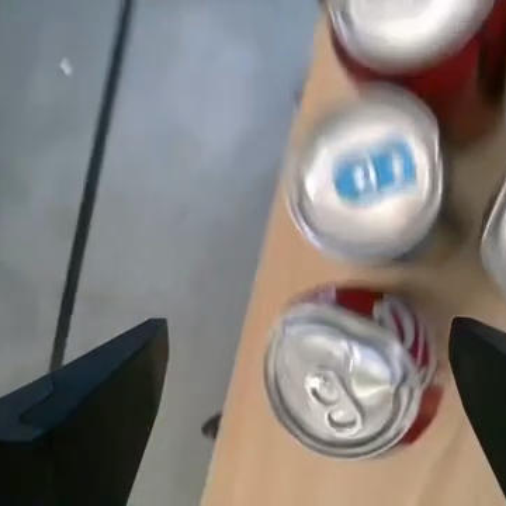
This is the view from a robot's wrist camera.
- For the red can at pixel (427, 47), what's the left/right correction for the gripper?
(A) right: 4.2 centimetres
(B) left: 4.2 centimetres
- (A) right: 4.2 centimetres
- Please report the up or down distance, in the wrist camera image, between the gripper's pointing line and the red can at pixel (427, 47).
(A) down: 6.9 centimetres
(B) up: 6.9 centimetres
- (B) up: 6.9 centimetres
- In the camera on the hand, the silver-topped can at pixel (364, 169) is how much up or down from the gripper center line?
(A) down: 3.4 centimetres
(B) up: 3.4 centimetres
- (B) up: 3.4 centimetres
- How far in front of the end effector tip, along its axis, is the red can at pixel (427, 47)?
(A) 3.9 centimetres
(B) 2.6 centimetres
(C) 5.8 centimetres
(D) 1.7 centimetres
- (C) 5.8 centimetres
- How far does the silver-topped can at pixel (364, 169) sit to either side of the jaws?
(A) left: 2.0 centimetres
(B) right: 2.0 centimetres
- (B) right: 2.0 centimetres
